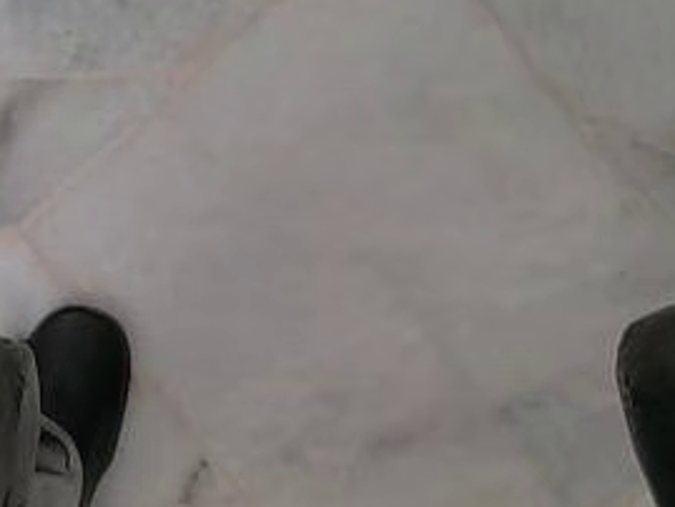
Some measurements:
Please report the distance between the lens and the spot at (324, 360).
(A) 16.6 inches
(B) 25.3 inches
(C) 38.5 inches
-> (B)
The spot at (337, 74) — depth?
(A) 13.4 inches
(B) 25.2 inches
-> (B)
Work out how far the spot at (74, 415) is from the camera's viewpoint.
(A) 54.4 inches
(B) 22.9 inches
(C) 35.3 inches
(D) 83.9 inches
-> (B)
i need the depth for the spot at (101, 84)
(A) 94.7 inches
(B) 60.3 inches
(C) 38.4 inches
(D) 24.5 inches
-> (D)
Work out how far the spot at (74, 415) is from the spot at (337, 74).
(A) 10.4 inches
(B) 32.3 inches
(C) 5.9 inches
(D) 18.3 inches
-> (A)
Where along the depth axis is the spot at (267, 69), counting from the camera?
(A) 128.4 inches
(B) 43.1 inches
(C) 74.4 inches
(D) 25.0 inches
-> (D)
